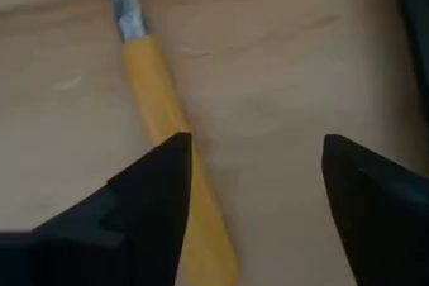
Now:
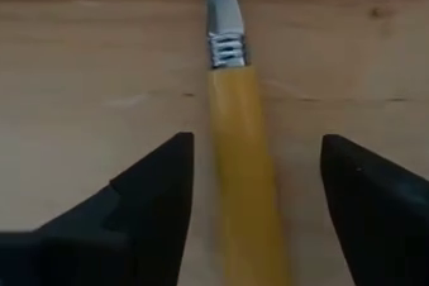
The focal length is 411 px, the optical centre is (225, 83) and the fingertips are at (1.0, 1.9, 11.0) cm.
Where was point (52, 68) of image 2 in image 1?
[5, 71]
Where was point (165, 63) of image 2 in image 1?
[90, 50]
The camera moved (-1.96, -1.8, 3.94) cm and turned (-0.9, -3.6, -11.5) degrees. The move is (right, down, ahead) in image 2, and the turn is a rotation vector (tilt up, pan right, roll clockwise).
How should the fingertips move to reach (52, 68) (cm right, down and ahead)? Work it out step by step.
Same point in image 1: (5, 71)
Lens distortion: small
Without the rotation = (5, 71) rotated by (0.9, 3.6, 11.5) degrees = (44, 25)
Disparity in y = 25 - 68 = -43 px
Pixels from centre = 25 - 83 = -58 px
Depth = (focal length * move down - pixels from centre * move ahead) / disparity = (411 * (-1.8) - (-58) * 3.94) / (-43) = (-739.8 - (-228.52)) / (-43) = -511.28 / (-43) = 11.9 cm
Right of the camera = (x - centre x) * depth / focal length = (52 - 225) * 11.9 / 411 = -5.0 cm
Down from the camera = (y - centre y) * depth / focal length = (68 - 83) * 11.9 / 411 = -0.4 cm
From the fingertips = (right, down, depth) - fingertips = (-5.0, -0.4, 11.9) - (1.0, 1.9, 11.0) = (-6.0, -2.3, 0.9) cm
Would closing now pinch that exact spot? no
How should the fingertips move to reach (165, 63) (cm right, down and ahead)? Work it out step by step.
Same point in image 1: (90, 50)
Lens distortion: small
Without the rotation = (90, 50) rotated by (0.9, 3.6, 11.5) degrees = (127, 21)
Disparity in y = 21 - 63 = -42 px
Pixels from centre = 21 - 83 = -62 px
Depth = (focal length * move down - pixels from centre * move ahead) / disparity = (411 * (-1.8) - (-62) * 3.94) / (-42) = (-739.8 - (-244.28)) / (-42) = -495.52 / (-42) = 11.8 cm
Right of the camera = (x - centre x) * depth / focal length = (165 - 225) * 11.8 / 411 = -1.7 cm
Down from the camera = (y - centre y) * depth / focal length = (63 - 83) * 11.8 / 411 = -0.6 cm
From the fingertips = (right, down, depth) - fingertips = (-1.7, -0.6, 11.8) - (1.0, 1.9, 11.0) = (-2.7, -2.5, 0.8) cm
Would closing now pinch that exact spot? no
